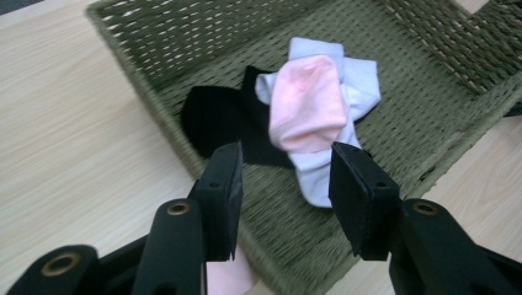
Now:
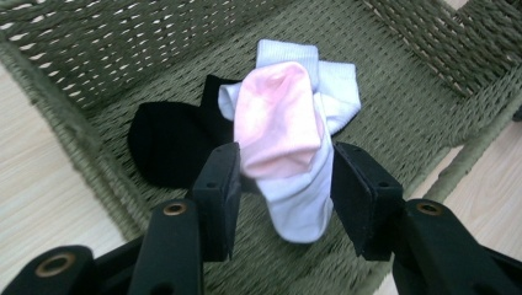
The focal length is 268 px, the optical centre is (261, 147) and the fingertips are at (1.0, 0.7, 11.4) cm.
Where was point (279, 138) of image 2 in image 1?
[310, 117]
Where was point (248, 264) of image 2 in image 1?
[277, 227]
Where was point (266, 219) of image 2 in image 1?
[295, 190]
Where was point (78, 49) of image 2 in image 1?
[149, 39]
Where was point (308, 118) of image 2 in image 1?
[336, 101]
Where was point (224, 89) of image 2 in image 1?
[262, 77]
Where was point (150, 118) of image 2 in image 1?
[199, 100]
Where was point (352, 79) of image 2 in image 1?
[373, 74]
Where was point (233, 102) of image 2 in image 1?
[270, 88]
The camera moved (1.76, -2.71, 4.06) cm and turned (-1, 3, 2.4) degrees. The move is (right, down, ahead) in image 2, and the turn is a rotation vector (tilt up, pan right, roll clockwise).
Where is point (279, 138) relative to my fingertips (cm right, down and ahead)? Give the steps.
In image 1: (310, 117)
Lens distortion: small
Without the rotation = (310, 117) rotated by (1, -3, -2.4) degrees = (294, 111)
Parallax in y = 111 - 138 = -27 px
Pixels from centre = 111 - 147 = -36 px
Depth = (focal length · move down - pixels from centre · move ahead) / parallax = (268 · (-2.71) - (-36) · 4.06) / (-27) = (-726.28 - (-146.16)) / (-27) = -580.12 / (-27) = 21.5 cm
Right of the camera = (x - centre x) · depth / focal length = (279 - 261) · 21.5 / 268 = 1.4 cm
Down from the camera = (y - centre y) · depth / focal length = (138 - 147) · 21.5 / 268 = -0.7 cm
Offset = (right, down, depth) - fingertips = (1.4, -0.7, 21.5) - (1.0, 0.7, 11.4) = (0.4, -1.4, 10.1) cm
Between the fingers? no
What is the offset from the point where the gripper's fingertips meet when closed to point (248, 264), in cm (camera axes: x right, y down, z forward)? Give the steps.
In image 1: (277, 227)
Lens distortion: small
Without the rotation = (277, 227) rotated by (1, -3, -2.4) degrees = (266, 221)
Parallax in y = 221 - 264 = -43 px
Pixels from centre = 221 - 147 = 74 px
Depth = (focal length · move down - pixels from centre · move ahead) / parallax = (268 · (-2.71) - 74 · 4.06) / (-43) = (-726.28 - 300.44) / (-43) = -1026.72 / (-43) = 23.9 cm
Right of the camera = (x - centre x) · depth / focal length = (248 - 261) · 23.9 / 268 = -1.2 cm
Down from the camera = (y - centre y) · depth / focal length = (264 - 147) · 23.9 / 268 = 10.4 cm
Offset = (right, down, depth) - fingertips = (-1.2, 10.4, 23.9) - (1.0, 0.7, 11.4) = (-2.2, 9.7, 12.5) cm
Between the fingers? no
